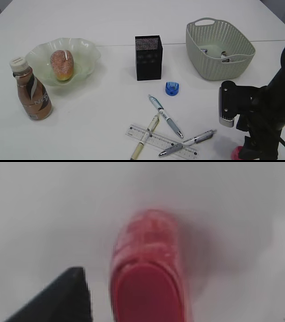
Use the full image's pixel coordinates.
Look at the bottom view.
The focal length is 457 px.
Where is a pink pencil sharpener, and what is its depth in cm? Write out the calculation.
Pixel: (151, 284)
Endpoints: (109, 289), (185, 278)
Size in the image = √((185 − 109)² + (289 − 278)²) = 77 px
Physical size ≈ 2.0 cm
Depth = focal length × physical size ÷ size in the image = 457 × 2.0 ÷ 77 = 11.9 cm
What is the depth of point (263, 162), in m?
0.147
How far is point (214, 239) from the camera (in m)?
0.152
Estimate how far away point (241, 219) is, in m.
0.151
